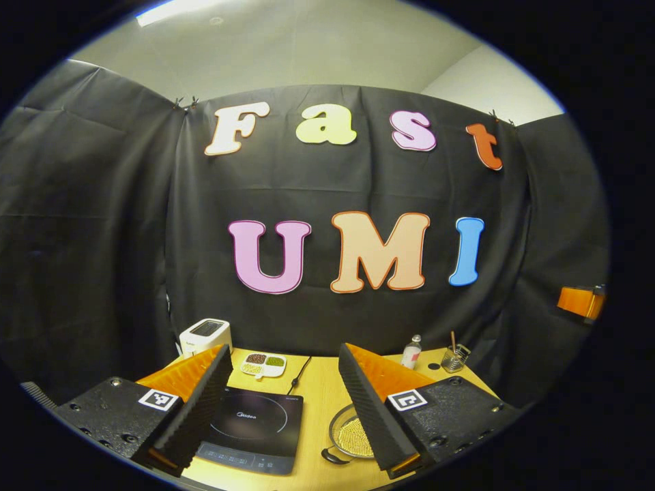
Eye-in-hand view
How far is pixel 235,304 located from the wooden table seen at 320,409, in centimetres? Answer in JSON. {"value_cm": 53.8}
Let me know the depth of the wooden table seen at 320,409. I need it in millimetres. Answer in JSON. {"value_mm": 439}
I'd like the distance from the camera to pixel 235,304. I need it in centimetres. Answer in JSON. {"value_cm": 75.8}
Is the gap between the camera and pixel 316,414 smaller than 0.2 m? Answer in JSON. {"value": false}
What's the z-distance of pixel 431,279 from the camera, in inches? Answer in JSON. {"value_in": 28.6}
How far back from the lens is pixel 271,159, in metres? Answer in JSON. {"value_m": 0.730}
